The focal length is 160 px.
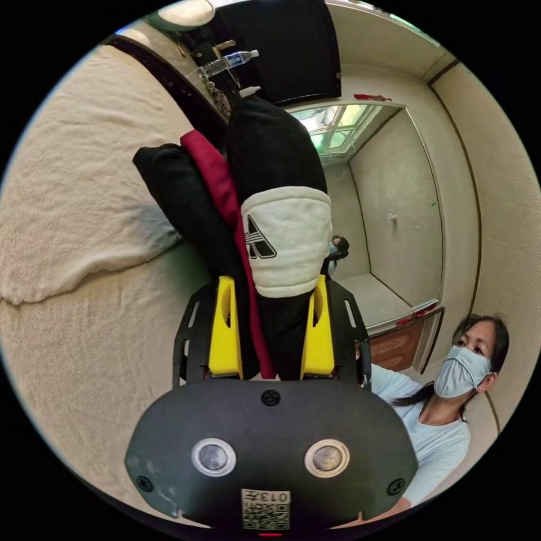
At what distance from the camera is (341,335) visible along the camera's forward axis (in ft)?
0.246

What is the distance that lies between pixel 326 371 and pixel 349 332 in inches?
1.03

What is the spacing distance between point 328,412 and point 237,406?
0.032 metres

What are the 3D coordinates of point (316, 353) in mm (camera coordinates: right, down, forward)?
(20, 37, 68)

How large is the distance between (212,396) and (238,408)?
0.011 meters

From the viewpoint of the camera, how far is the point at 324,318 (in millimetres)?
84

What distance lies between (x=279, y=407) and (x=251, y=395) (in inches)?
0.42

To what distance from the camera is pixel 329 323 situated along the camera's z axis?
0.081 metres

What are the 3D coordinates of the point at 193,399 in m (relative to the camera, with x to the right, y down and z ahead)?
(-0.029, 0.045, 0.042)

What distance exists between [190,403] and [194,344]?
0.033 meters

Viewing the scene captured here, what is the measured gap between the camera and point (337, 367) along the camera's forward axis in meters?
0.062

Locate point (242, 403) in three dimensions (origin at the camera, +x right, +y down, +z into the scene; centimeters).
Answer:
(-1.1, 4.4, 4.3)

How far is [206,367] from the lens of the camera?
62 millimetres

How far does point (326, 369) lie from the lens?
0.061 m

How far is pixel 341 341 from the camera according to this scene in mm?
72

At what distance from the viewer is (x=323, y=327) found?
0.079m

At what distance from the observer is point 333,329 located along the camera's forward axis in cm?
7.8
